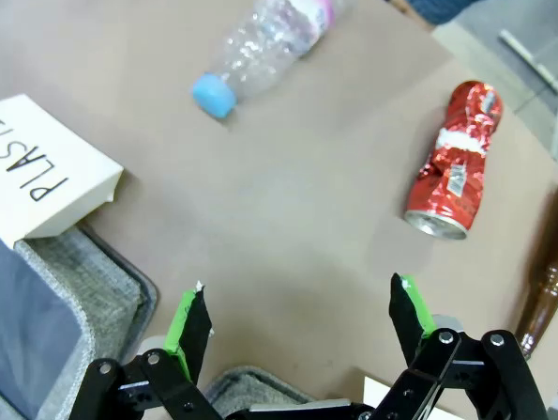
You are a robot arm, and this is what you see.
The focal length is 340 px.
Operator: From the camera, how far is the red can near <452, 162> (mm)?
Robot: The camera is separated from the red can near <452, 162> by 230 mm.
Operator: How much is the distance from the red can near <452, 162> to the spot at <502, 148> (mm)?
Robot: The real-world distance between the red can near <452, 162> and the spot at <502, 148> is approximately 109 mm.
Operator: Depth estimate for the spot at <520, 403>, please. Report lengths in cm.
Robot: The spot at <520, 403> appears at a camera distance of 6.1 cm.
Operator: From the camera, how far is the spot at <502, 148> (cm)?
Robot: The spot at <502, 148> appears at a camera distance of 28.4 cm.
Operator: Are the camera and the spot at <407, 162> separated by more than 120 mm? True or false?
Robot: true
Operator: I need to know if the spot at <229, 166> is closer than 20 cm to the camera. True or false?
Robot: false
